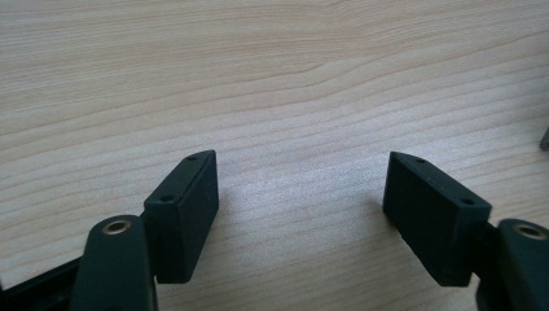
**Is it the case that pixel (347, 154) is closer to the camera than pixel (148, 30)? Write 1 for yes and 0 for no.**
1

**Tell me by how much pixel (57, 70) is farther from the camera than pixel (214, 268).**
About 4.4cm

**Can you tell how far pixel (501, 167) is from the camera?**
About 11.9cm

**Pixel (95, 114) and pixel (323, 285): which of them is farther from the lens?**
Pixel (95, 114)

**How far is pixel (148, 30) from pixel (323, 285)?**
About 15.9cm

